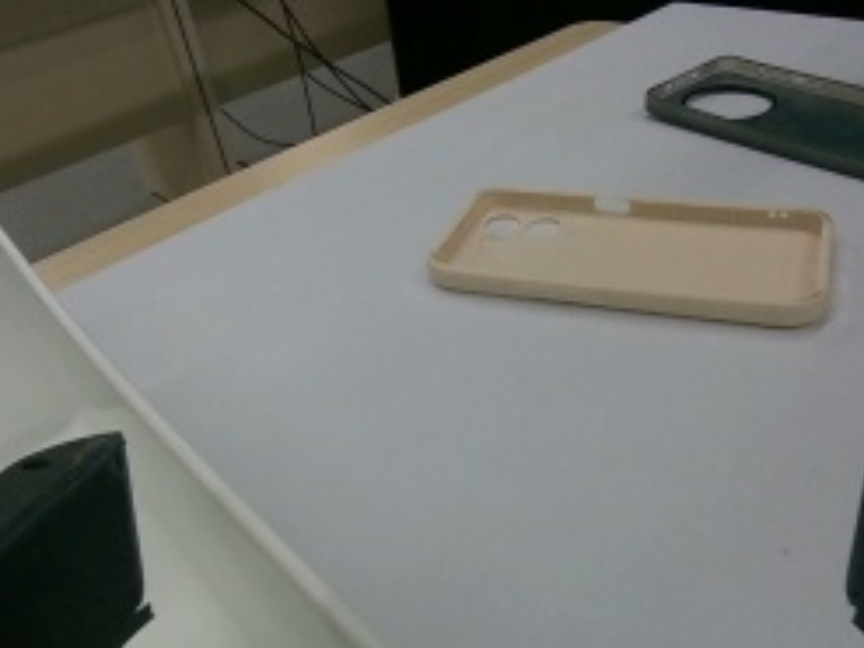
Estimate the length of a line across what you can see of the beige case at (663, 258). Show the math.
True size ≈ 17.0 cm
Endpoints: (439, 245), (827, 269)
Size in pixels = √((827 − 439)² + (269 − 245)²) = 389 px
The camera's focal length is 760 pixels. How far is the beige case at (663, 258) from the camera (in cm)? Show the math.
Distance from the camera = focal length × true size / size in pixels = 760 × 17.0 / 389 = 33.2 cm
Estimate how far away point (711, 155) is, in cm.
41.6
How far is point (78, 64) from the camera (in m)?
1.465
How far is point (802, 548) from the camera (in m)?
0.220
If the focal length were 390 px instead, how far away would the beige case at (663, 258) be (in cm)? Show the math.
Distance from the camera = focal length × true size / size in pixels = 390 × 17.0 / 389 = 17.0 cm
